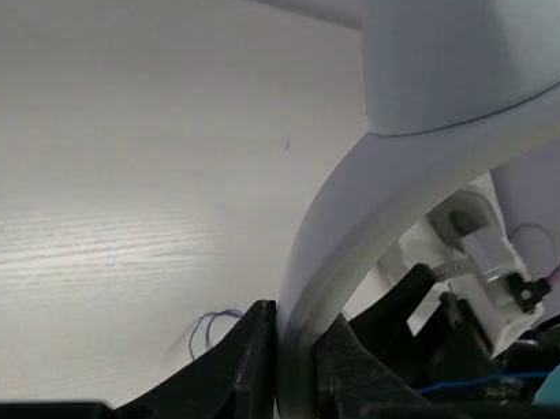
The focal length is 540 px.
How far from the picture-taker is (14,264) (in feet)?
1.424

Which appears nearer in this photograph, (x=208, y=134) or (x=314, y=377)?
(x=314, y=377)

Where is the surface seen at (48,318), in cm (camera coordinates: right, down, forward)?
(-18.6, 8.8, 43.6)

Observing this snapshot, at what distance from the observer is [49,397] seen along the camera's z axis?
418 mm

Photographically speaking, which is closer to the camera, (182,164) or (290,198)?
(182,164)

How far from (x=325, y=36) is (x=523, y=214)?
17.96 inches

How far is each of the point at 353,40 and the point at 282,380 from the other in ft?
2.428

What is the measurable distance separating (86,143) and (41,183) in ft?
0.189

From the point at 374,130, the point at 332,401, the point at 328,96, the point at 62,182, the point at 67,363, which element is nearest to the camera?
the point at 332,401

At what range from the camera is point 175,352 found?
490mm

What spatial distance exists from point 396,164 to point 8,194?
0.428 meters

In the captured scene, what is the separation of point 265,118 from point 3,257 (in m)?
0.326

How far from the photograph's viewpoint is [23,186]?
0.457 m

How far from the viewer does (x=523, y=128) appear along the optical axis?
0.263 feet

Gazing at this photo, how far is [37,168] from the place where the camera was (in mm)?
468

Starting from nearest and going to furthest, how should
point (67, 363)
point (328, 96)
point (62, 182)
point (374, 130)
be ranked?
point (374, 130) < point (67, 363) < point (62, 182) < point (328, 96)

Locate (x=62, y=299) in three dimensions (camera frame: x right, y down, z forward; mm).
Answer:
(-179, 75, 447)

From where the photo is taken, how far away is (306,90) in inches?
27.57

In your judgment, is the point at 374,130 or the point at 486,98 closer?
the point at 486,98

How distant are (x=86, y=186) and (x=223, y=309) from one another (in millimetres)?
172

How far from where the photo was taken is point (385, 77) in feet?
0.307

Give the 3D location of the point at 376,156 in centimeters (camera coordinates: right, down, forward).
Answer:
(1.8, -1.0, 9.9)

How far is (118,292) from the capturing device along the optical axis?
0.476m
